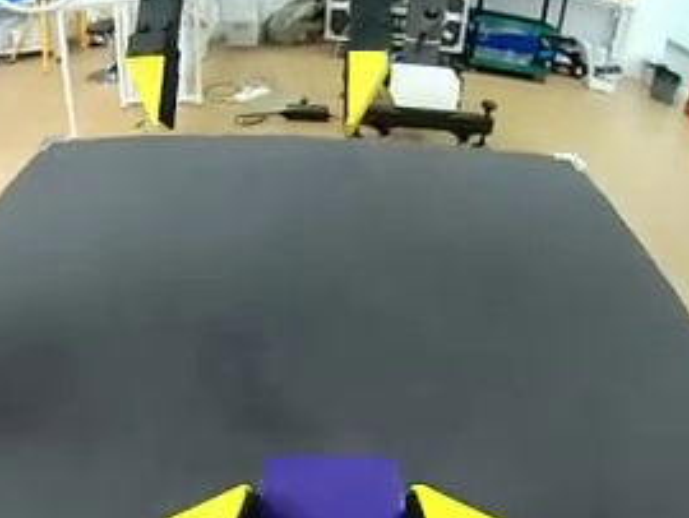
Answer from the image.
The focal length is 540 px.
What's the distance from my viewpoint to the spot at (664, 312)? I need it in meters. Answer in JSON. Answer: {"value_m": 0.42}
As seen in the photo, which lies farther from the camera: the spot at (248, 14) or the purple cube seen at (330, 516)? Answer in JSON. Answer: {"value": "spot at (248, 14)"}
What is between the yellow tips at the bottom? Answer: A purple block
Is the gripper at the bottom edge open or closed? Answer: Closed on an object
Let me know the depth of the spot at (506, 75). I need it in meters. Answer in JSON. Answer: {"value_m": 3.70}
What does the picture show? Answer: A gripper with yellow tips holds a purple block over a dark grey table, with another yellow-tipped gripper at the far side and a cluttered room behind.
